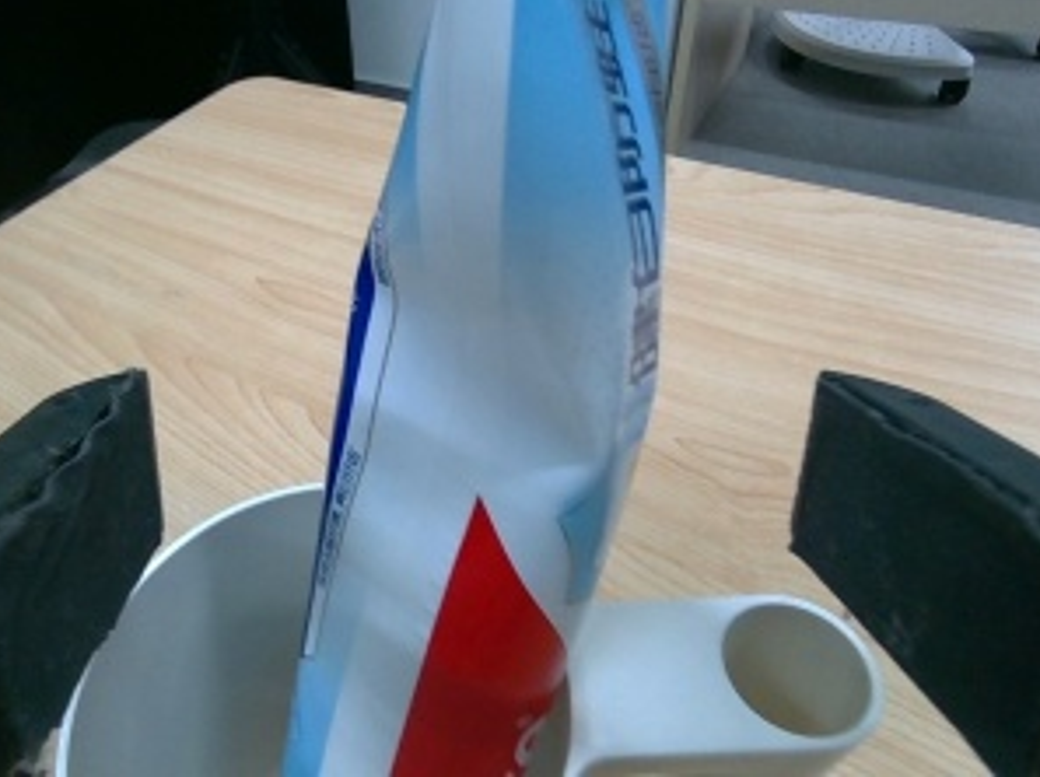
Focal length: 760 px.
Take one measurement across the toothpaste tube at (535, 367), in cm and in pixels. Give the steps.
Actual size ≈ 4.0 cm
Edges: (347, 340), (652, 385)
Size in the image = √((652 − 347)² + (385 − 340)²) = 308 px
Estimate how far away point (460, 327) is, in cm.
8.5
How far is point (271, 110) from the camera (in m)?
0.48
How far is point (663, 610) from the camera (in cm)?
11.4
